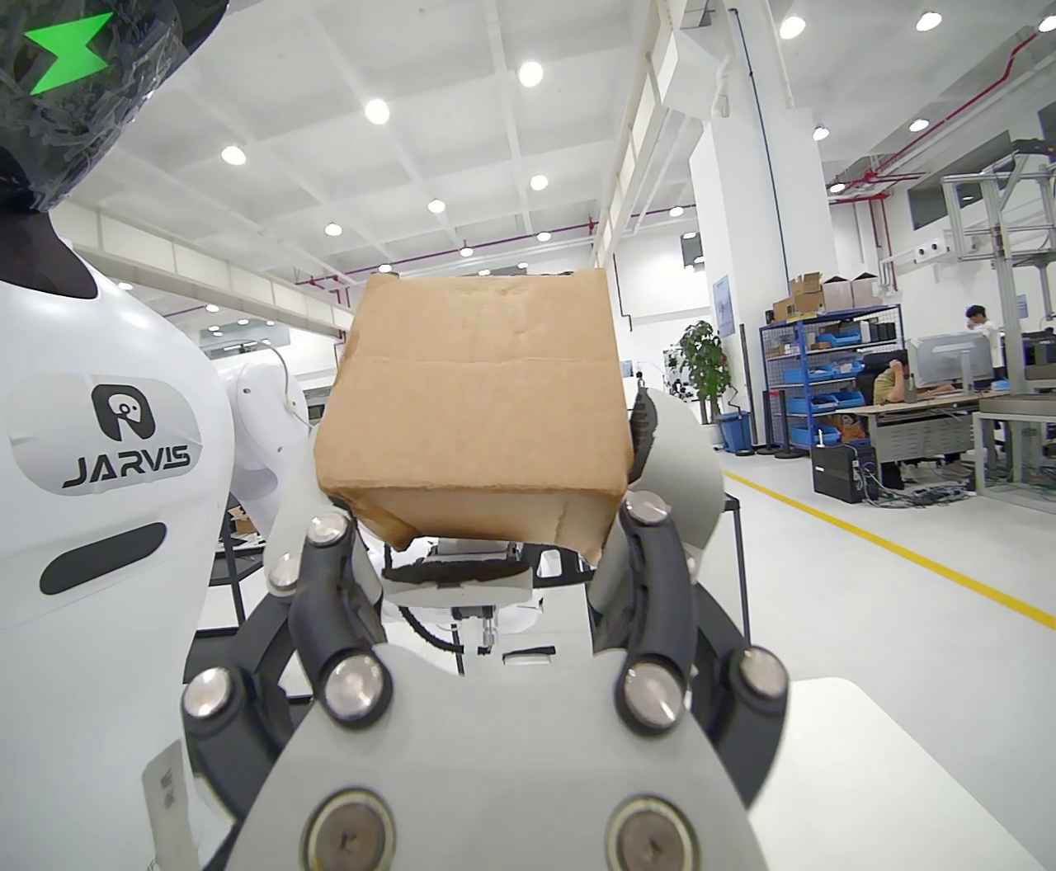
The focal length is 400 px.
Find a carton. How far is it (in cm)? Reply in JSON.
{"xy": [478, 412], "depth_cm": 10.7}
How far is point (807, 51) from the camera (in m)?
3.760
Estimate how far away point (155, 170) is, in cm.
382.8
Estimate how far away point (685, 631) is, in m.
0.068
